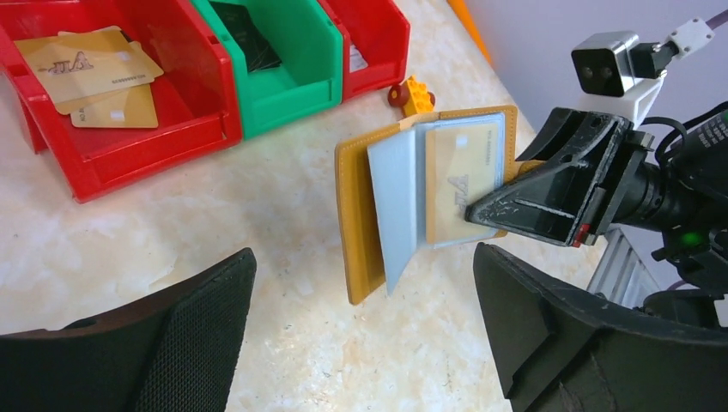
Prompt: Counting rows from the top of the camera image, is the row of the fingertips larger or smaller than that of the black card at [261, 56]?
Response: Larger.

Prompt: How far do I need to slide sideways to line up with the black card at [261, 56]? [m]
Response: 0.113 to the left

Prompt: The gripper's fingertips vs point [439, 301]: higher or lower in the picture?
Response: Higher.

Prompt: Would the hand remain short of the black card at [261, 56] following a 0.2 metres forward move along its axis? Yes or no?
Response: Yes.

